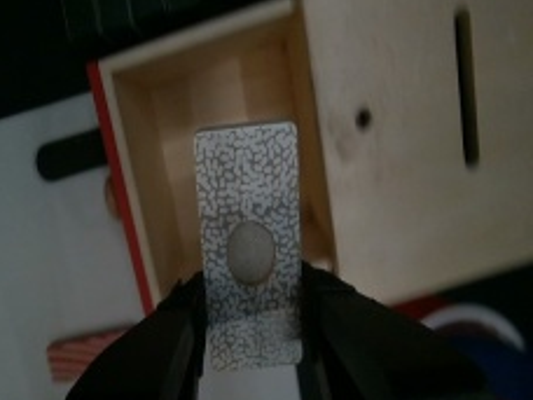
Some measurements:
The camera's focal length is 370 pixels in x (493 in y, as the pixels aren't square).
- 19 millimeters wide hole, the small speckled white rice packet pass or not
Answer yes or no.
- no
- camera to the small speckled white rice packet distance pls
In millimeters, please.
- Its depth is about 132 millimeters.
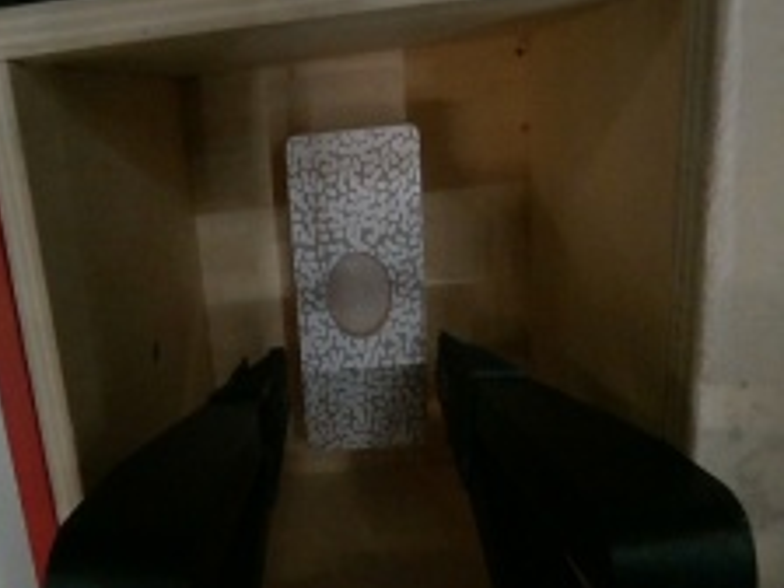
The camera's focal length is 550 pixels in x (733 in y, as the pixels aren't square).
- 50 millimeters wide hole, the rice pass or not
Answer yes or no.
- yes
- camera to the drawer distance pls
In millimeters, please.
- Its depth is about 115 millimeters.
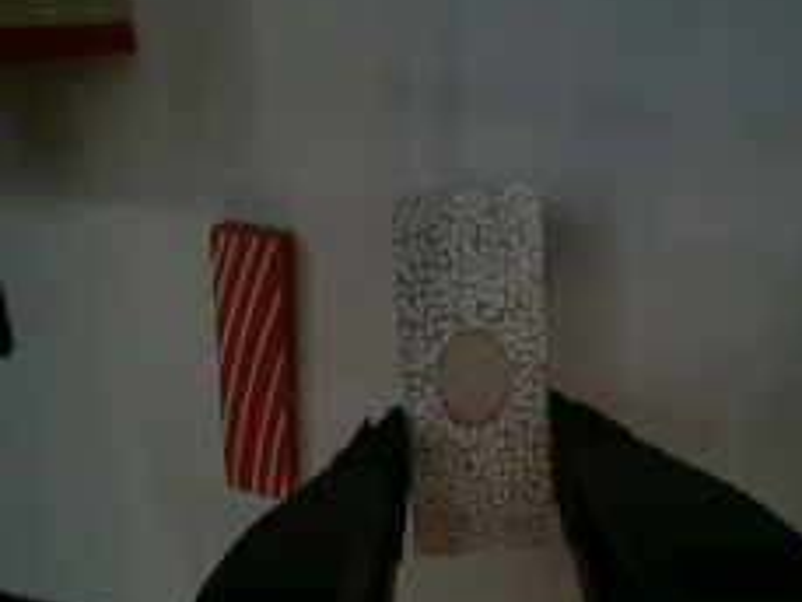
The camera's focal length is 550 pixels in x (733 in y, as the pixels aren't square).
- 70 millimeters wide hole, the rice packet pass or not
Answer yes or no.
- yes
- camera to the rice packet distance pls
In millimeters, please.
- Its depth is about 132 millimeters.
